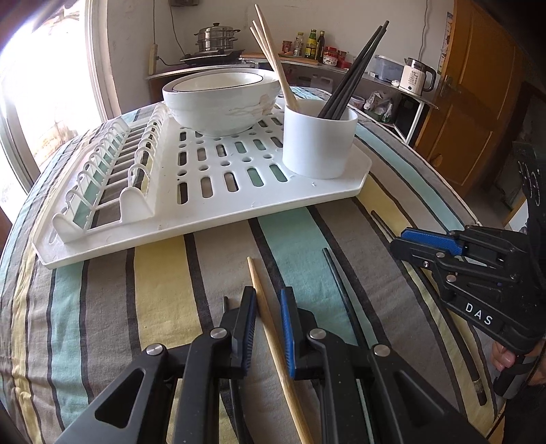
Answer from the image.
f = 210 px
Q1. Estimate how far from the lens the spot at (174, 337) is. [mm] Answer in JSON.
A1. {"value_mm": 110}

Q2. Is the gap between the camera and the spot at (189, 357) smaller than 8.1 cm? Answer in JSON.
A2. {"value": true}

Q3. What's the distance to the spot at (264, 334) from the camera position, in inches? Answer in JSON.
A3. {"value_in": 4.6}

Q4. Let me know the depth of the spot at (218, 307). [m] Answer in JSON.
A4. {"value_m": 0.125}

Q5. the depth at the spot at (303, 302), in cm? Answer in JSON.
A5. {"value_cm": 13.0}

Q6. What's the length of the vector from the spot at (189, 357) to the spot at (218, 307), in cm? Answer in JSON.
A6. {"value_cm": 6.3}

